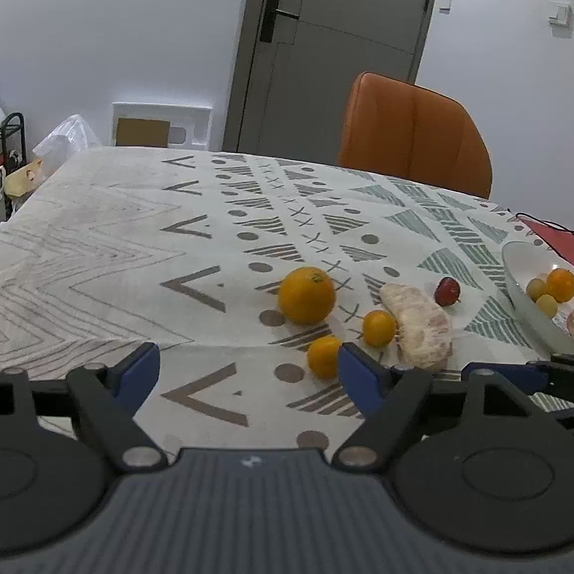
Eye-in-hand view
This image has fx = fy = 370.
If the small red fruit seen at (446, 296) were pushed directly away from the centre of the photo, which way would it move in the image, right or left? Right.
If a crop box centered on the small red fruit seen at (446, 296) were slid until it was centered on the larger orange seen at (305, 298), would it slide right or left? Left.
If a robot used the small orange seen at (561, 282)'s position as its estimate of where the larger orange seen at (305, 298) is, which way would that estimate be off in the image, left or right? Right.
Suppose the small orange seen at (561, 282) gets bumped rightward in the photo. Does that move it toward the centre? No.
